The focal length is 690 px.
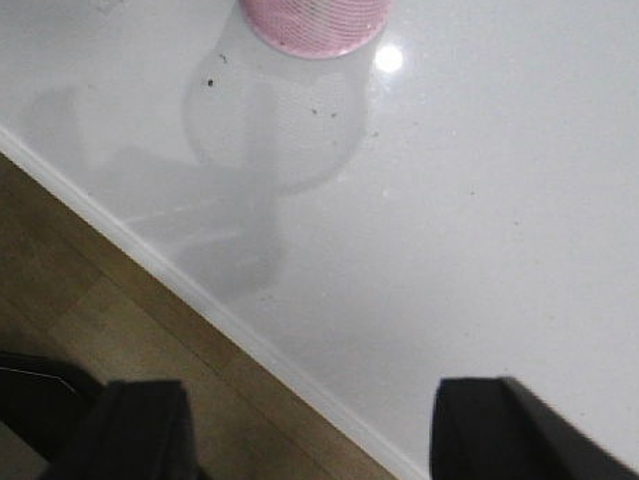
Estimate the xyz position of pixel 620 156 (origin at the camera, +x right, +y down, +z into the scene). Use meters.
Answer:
(0.150, -0.042, 0.351)

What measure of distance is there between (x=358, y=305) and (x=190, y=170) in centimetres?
10.6

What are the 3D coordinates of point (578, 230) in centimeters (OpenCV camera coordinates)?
(12.5, -0.5, 33.8)

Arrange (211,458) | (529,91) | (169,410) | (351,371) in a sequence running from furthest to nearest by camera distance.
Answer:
(211,458) → (529,91) → (351,371) → (169,410)

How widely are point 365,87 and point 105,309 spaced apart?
84.5 cm

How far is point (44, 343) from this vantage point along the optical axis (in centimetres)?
107.4

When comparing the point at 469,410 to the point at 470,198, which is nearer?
the point at 469,410

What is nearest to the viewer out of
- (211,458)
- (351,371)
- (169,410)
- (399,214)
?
(169,410)

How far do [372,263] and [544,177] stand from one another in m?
0.097

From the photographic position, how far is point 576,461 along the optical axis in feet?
0.284

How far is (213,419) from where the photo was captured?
1050mm

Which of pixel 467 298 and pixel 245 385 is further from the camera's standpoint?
pixel 245 385

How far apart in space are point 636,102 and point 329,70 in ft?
0.518

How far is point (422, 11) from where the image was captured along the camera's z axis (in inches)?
14.58

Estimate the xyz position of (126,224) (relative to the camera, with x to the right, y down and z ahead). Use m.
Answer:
(-0.093, -0.007, 0.328)

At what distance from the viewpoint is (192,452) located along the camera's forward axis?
11.3 cm

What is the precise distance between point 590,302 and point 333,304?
120 mm

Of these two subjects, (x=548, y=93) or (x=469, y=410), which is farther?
(x=548, y=93)

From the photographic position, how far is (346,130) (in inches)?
13.68

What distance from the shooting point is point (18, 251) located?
111.5 centimetres

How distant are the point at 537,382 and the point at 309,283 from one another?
112 millimetres

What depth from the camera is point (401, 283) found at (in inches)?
12.83

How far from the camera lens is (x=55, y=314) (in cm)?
108.8
